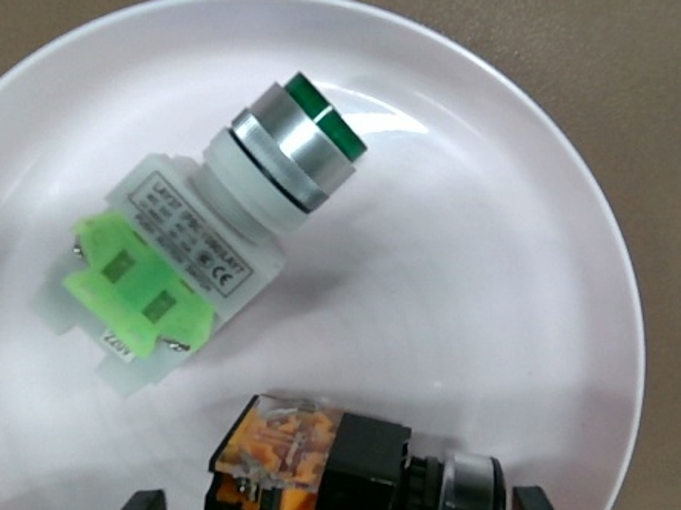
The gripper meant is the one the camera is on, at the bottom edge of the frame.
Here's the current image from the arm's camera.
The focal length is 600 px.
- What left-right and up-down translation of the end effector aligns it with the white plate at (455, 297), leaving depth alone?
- Right by 3.1cm, up by 5.6cm
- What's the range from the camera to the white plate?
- 15.8cm
